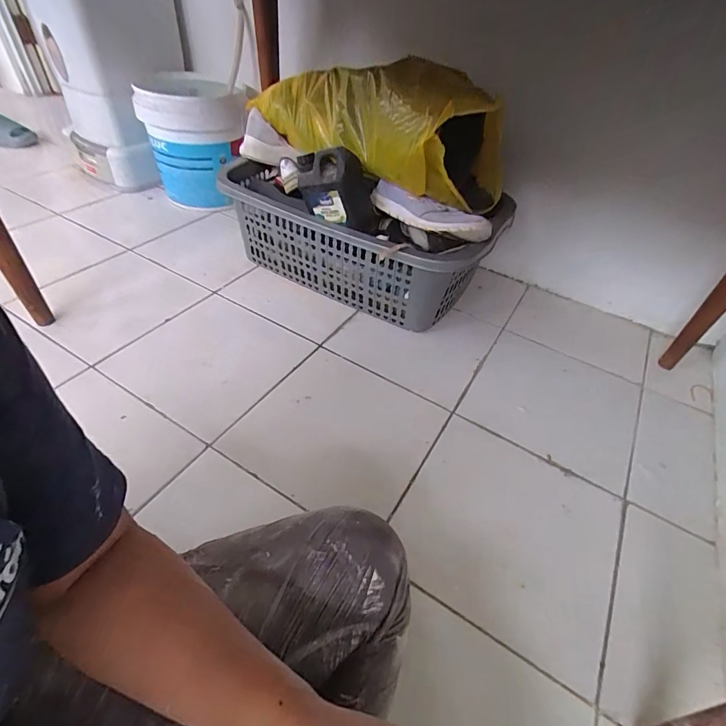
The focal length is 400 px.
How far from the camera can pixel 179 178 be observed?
3.663ft

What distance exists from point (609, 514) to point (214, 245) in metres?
1.173

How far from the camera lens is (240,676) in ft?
0.889

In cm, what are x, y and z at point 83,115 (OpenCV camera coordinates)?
(-76.3, -67.6, 109.5)

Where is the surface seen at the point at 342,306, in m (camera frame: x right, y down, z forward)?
(-0.046, -0.128, 0.911)

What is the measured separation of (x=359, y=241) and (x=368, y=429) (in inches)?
13.60

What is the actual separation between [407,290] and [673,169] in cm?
52.9

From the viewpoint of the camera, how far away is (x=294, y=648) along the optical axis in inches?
13.69

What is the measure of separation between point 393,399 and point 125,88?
3.427 ft

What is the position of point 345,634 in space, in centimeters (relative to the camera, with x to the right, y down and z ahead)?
(-1.6, 24.3, 35.9)

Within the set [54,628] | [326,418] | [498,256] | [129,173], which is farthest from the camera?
[129,173]

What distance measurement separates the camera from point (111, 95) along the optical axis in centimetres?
103.3

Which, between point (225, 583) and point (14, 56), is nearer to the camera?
point (225, 583)

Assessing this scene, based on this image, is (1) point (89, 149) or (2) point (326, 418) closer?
(2) point (326, 418)

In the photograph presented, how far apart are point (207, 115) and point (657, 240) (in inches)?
43.73

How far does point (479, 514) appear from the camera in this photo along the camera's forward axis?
601mm

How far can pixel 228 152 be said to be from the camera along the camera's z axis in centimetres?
103.9

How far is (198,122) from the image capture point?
1.025m

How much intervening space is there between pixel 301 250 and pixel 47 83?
1.635 meters

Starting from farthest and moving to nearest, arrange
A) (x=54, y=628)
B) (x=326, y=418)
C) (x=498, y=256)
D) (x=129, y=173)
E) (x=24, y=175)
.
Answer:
(x=24, y=175) > (x=129, y=173) > (x=498, y=256) > (x=326, y=418) > (x=54, y=628)

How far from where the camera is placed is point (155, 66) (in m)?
1.043

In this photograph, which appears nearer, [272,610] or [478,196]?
[272,610]

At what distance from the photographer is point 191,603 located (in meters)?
0.309
